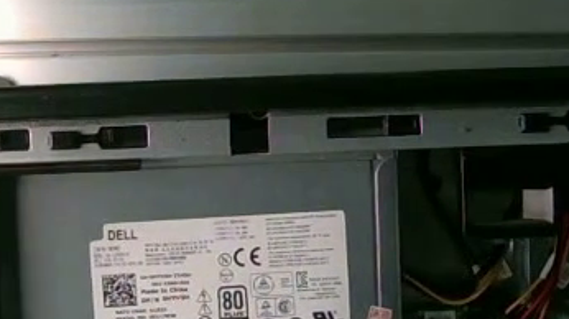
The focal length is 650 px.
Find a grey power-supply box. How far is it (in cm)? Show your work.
Pixel: (150, 265)
Opposite edges: (21, 296), (399, 278)
Apparent span = √((399 - 21)² + (296 - 278)²) = 378 px
Physical span ≈ 11.4 cm
Depth = focal length · physical span / apparent span = 650 · 11.4 / 378 = 19.6 cm
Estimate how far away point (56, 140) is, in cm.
18.4
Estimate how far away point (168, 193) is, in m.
0.195
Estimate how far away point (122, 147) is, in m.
0.185
